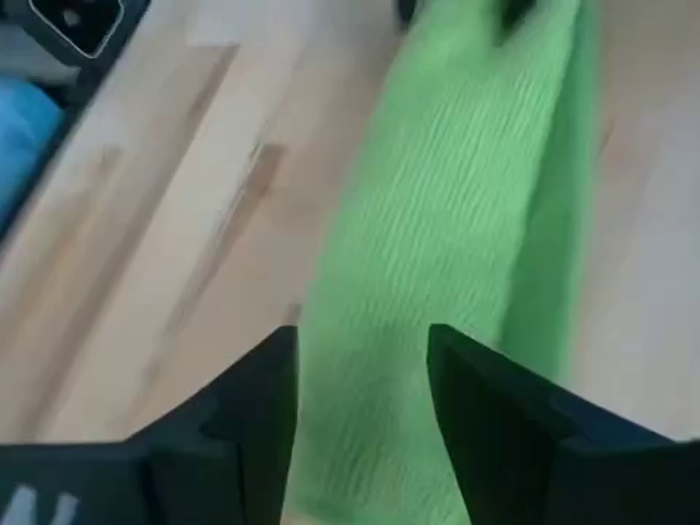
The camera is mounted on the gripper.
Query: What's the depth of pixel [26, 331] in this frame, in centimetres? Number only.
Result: 21
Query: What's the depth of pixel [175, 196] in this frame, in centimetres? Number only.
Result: 21
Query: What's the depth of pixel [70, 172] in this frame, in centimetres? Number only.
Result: 25
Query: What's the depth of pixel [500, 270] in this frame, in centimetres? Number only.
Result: 13
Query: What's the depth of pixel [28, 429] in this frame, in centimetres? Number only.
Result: 18
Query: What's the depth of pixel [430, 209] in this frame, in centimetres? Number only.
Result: 13
